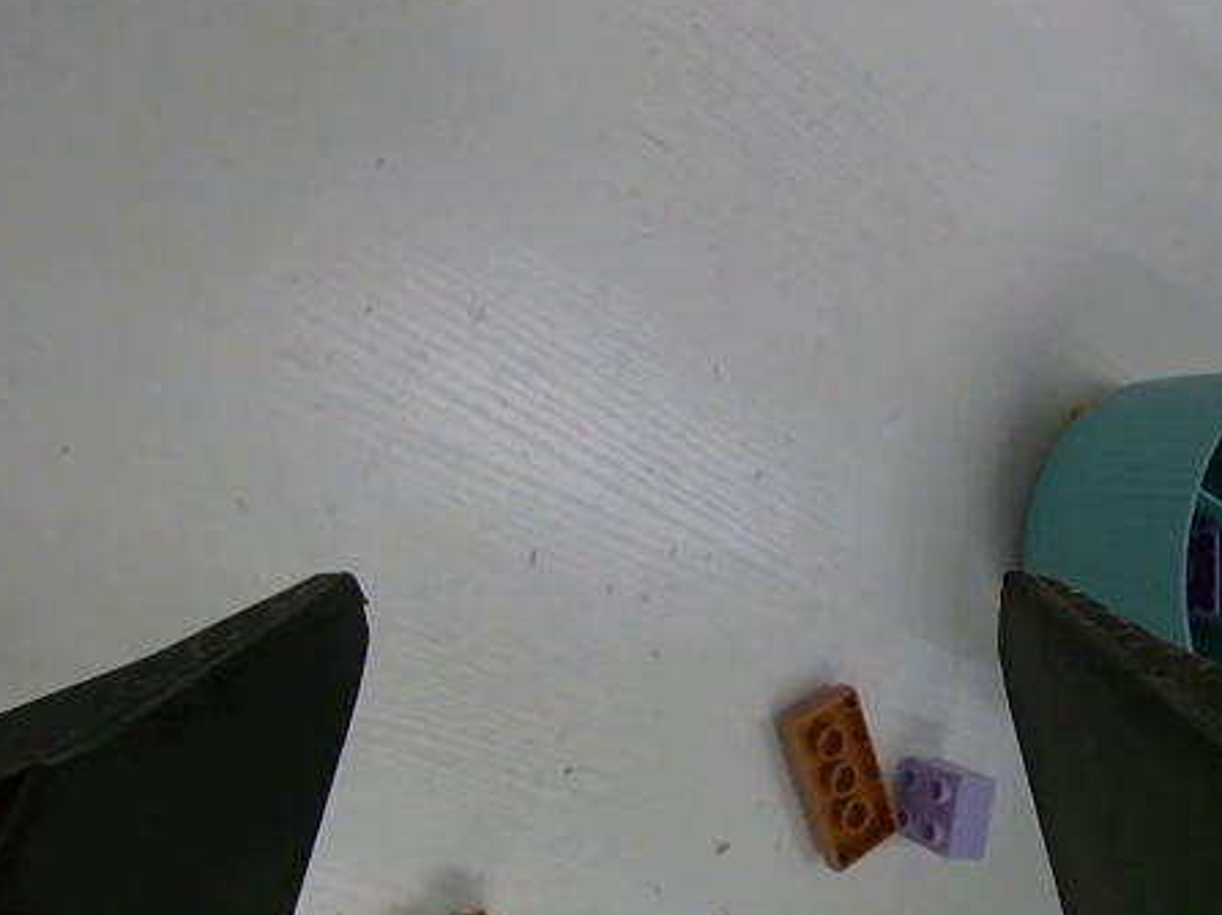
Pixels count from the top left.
With the gripper fingers opening to 2 cm, is the lilac brick near column 947, row 798 too wide to fit between them? Reply YES or NO.
Answer:
YES.
Tell me: right or left, which way does the lilac brick near column 947, row 798 have to move to be centred across the width of the photo?
Answer:
left
